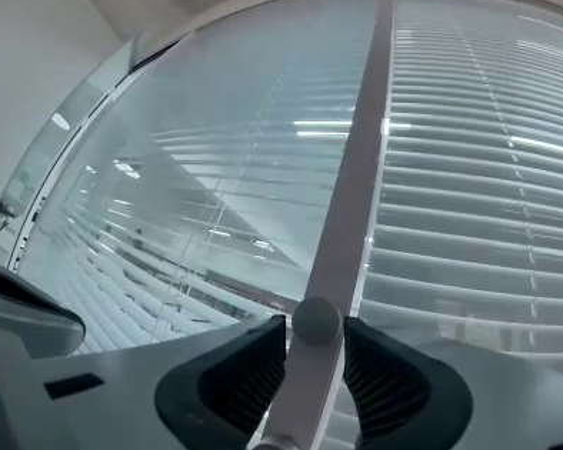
### Less than 100 cm between the lens and pixel <250, 29>? Return a boolean.
True

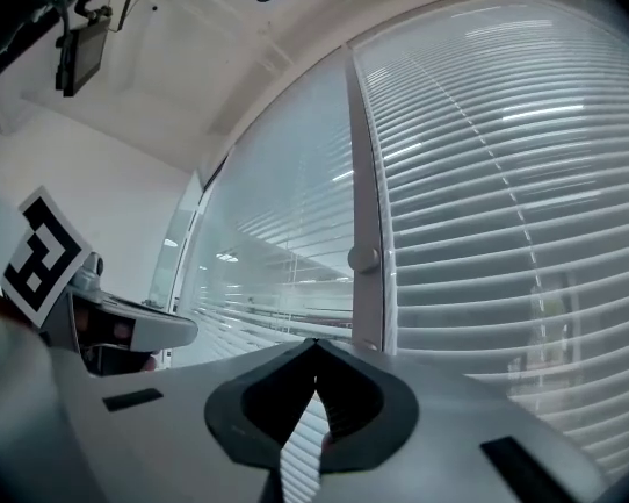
### Less than 300 cm between the lens and pixel <187, 180>? Return a boolean.
True

